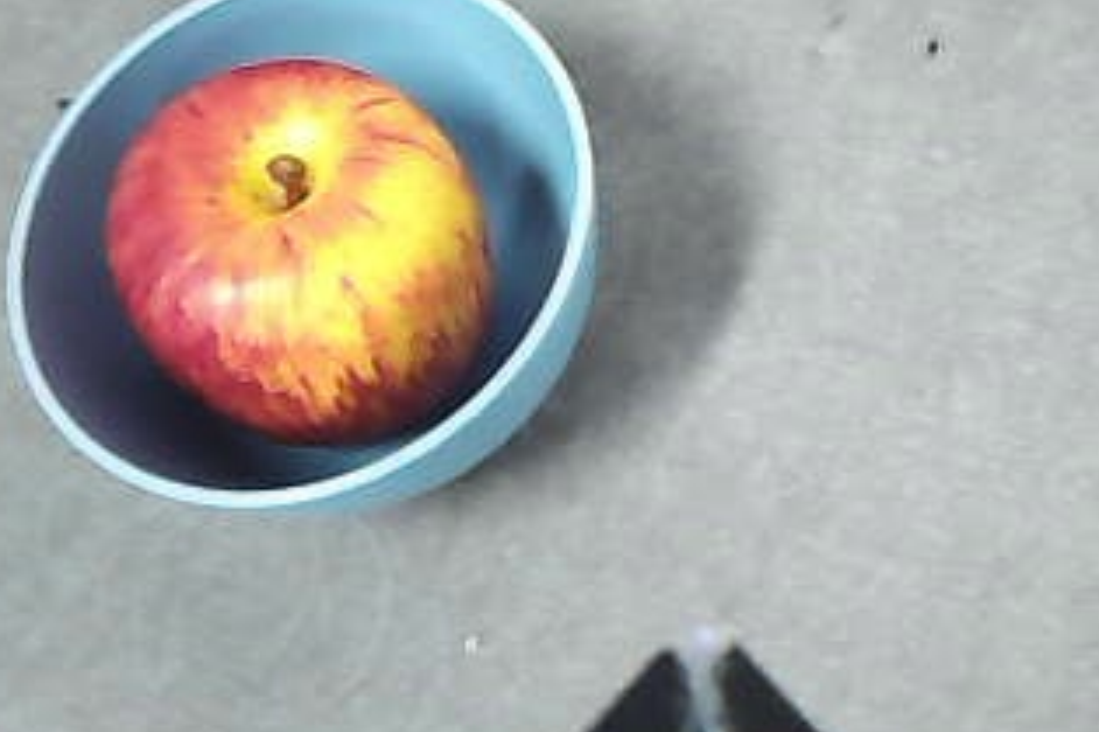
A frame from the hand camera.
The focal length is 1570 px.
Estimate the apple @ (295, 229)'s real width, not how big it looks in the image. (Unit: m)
0.072 m.
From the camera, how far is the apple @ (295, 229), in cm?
29.6 cm.
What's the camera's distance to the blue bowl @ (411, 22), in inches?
13.4 in.
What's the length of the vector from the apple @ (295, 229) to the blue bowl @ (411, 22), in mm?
68 mm.
